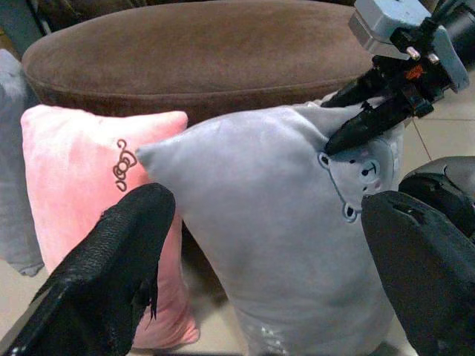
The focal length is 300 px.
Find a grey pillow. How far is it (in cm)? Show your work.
Location: (18, 244)
Opposite edges: (15, 59), (21, 273)
Size in pixels = √((21 - 15)² + (273 - 59)²) = 214 px
Real size ≈ 43.1 cm
Distance = focal length · real size / size in pixels = 300 · 43.1 / 214 = 60.4 cm
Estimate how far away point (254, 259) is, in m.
0.323
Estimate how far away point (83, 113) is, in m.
0.417
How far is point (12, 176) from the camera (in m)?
0.533
